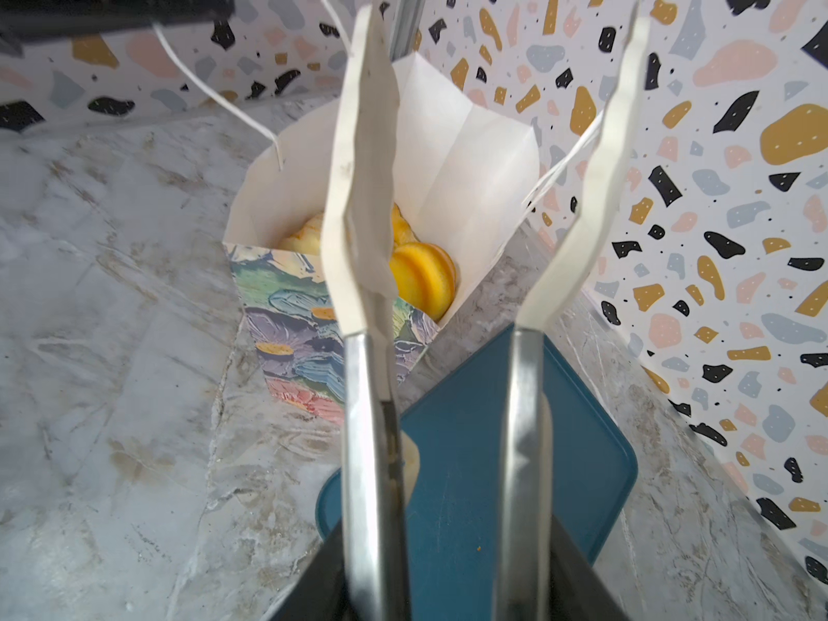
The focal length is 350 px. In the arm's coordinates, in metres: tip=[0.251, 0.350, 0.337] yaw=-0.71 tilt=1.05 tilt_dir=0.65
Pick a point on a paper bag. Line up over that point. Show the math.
Paper bag: at (468, 153)
Where the gripper would land: (451, 506)
Offset right in the image ≈ 0.042 m
Offset up in the image ≈ 0.261 m
Image right, in the arm's axes = (cos(yaw), sin(yaw)) = (cos(-0.71), sin(-0.71)) = (0.758, -0.652)
Image up, in the arm's axes = (-sin(yaw), cos(yaw)) = (0.652, 0.758)
Move = offset right · image right + offset up · image up = 0.042 · (0.758, -0.652) + 0.261 · (0.652, 0.758) = (0.202, 0.170) m
Target = tip + move = (0.251, 0.350) + (0.202, 0.170) = (0.453, 0.520) m
Distance to move = √(0.202² + 0.170²) = 0.264 m
Lined up to begin with (within 0.02 m)? 0.264 ≥ 0.02, so no
